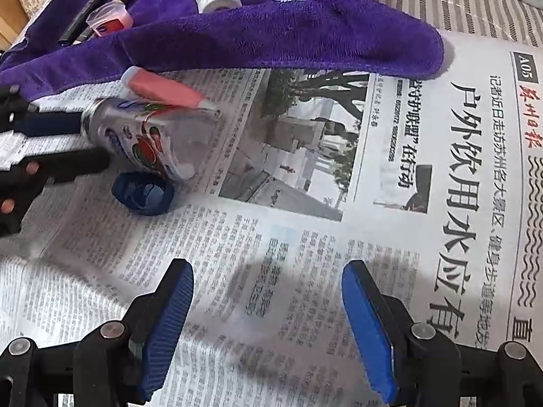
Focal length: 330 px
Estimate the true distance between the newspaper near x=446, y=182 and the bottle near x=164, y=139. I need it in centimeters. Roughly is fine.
Close to 13 cm.
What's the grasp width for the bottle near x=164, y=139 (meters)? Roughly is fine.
Around 0.03 m across.
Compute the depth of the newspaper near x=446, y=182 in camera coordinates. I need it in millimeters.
Roughly 128 mm.
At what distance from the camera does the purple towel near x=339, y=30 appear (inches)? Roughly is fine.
Somewhere near 6 in.
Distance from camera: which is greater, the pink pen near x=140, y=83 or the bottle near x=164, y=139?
The pink pen, I'd say.
